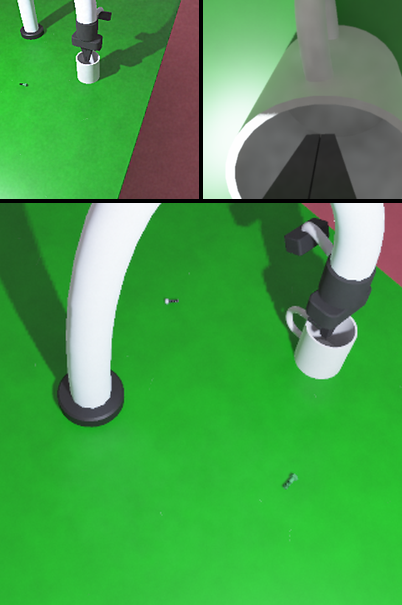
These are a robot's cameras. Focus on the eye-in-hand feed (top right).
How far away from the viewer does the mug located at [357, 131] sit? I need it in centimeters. 18.7
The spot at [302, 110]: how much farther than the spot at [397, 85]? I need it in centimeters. 6.4
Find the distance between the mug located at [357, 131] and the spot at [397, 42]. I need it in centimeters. 5.9
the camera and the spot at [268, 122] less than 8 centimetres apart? Nope.
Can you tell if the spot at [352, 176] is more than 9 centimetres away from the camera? Yep.
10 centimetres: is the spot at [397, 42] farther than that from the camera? Yep.
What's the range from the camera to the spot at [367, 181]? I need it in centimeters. 15.1
